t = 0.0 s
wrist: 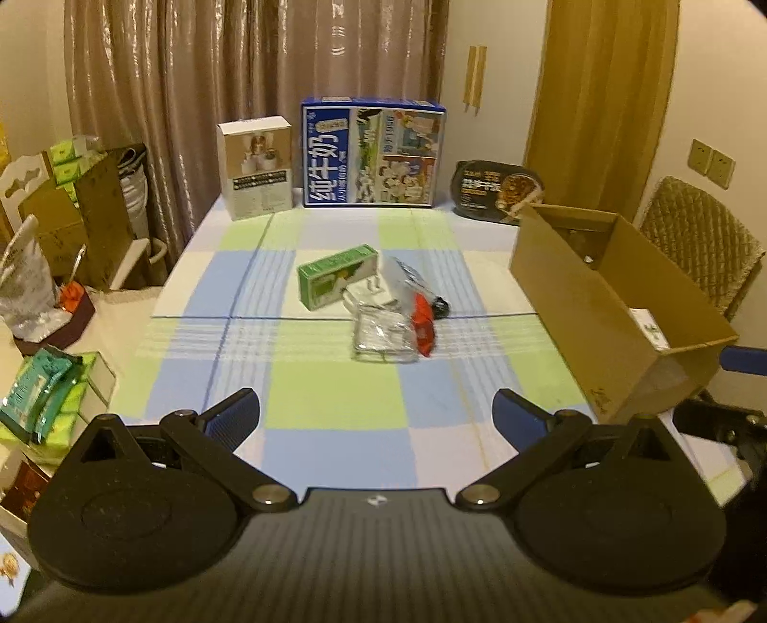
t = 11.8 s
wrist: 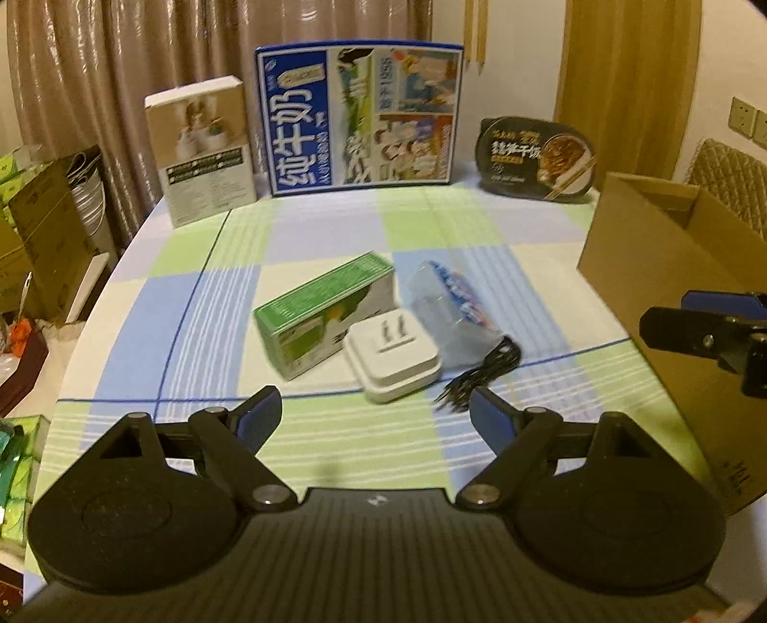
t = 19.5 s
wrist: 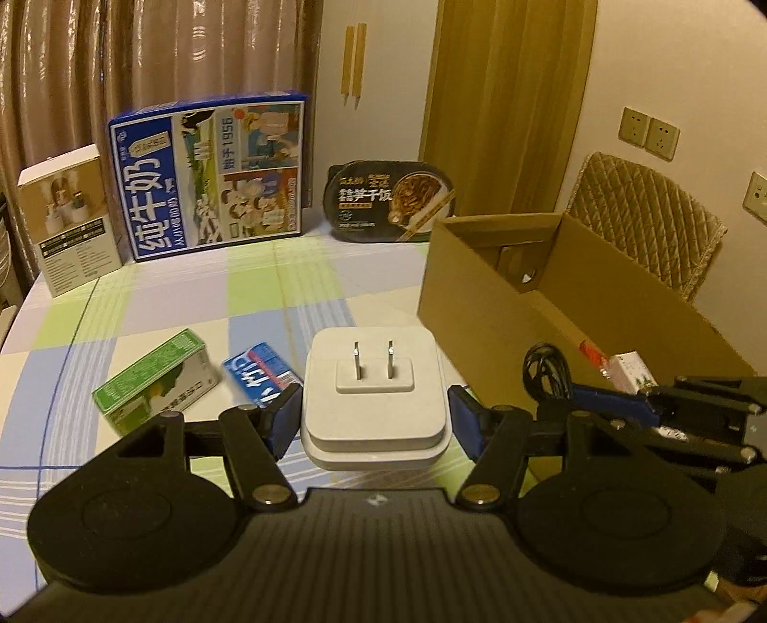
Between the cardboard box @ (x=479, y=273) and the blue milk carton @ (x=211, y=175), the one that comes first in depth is the cardboard box.
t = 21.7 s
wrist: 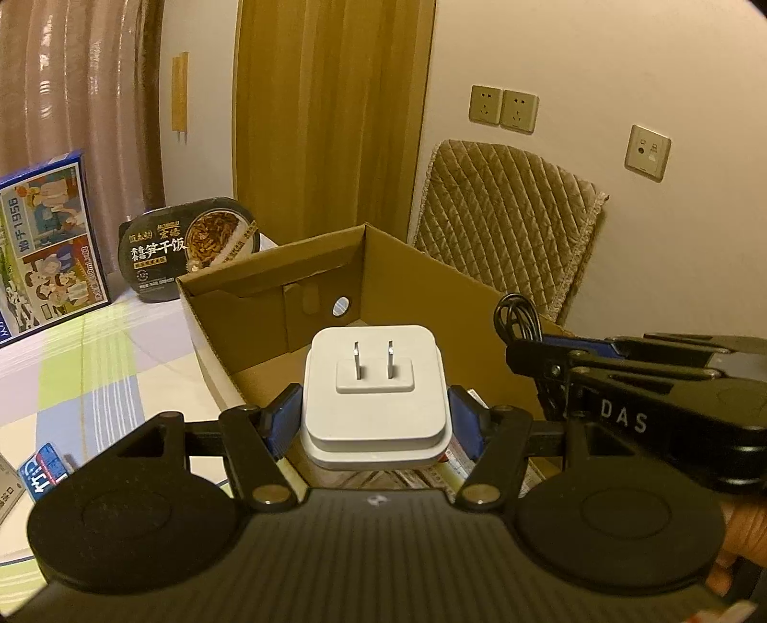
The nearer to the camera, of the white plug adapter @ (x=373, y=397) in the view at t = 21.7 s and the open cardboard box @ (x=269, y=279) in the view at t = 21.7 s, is the white plug adapter.
